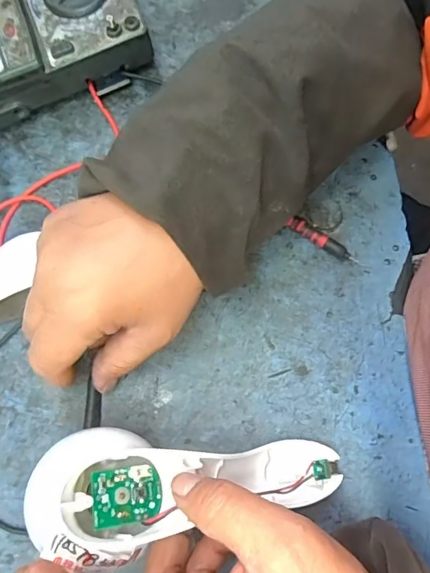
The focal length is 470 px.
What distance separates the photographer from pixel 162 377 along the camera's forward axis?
317 millimetres

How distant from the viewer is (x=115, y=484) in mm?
240

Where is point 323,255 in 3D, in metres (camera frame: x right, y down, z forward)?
(0.077, -0.021, 0.336)

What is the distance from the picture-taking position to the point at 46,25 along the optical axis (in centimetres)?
35.2

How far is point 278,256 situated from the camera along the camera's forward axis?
1.107 feet

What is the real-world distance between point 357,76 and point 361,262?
0.122 m

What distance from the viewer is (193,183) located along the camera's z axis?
243 mm

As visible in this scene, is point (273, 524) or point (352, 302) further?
point (352, 302)

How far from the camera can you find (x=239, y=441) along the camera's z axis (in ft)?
0.997

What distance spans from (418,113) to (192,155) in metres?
0.177

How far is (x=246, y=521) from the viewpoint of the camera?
193 millimetres

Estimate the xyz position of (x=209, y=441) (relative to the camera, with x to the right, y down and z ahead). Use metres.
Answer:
(-0.003, 0.104, 0.306)

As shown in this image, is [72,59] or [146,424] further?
[72,59]

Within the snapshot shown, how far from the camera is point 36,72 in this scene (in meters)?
0.339

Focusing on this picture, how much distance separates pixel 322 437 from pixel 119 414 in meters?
0.134

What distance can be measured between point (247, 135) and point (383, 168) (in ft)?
0.481

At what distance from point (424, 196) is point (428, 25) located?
1.155 meters

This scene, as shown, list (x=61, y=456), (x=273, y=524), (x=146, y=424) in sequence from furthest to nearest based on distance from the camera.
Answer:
(x=146, y=424) > (x=61, y=456) > (x=273, y=524)

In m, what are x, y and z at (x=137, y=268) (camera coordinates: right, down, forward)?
(-0.039, -0.008, 0.242)

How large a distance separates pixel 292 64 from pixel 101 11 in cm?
16.7

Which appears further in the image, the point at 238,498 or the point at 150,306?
the point at 150,306

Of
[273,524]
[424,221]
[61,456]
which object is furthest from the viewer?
[424,221]

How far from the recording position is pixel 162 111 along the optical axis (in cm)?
27.5
